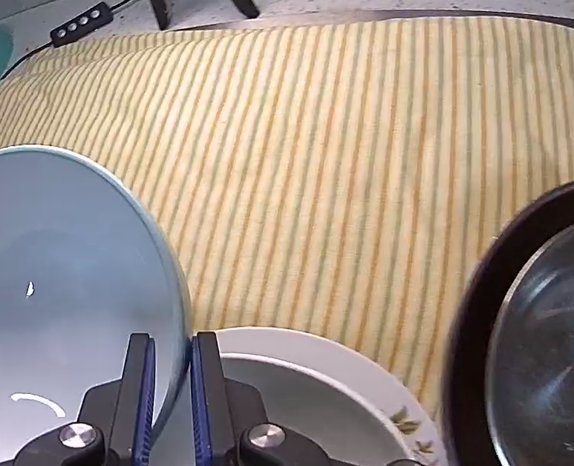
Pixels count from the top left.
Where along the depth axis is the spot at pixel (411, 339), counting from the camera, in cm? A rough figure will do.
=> 22 centimeters.
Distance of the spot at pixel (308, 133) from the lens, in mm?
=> 271 millimeters.
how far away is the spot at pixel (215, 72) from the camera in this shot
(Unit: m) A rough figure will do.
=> 0.30 meters.
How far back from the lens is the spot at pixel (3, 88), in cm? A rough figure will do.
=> 36 centimeters.
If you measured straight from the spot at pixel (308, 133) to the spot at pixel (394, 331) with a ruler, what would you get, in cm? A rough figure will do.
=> 12 centimeters.
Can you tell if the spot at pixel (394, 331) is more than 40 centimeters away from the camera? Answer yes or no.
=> No.
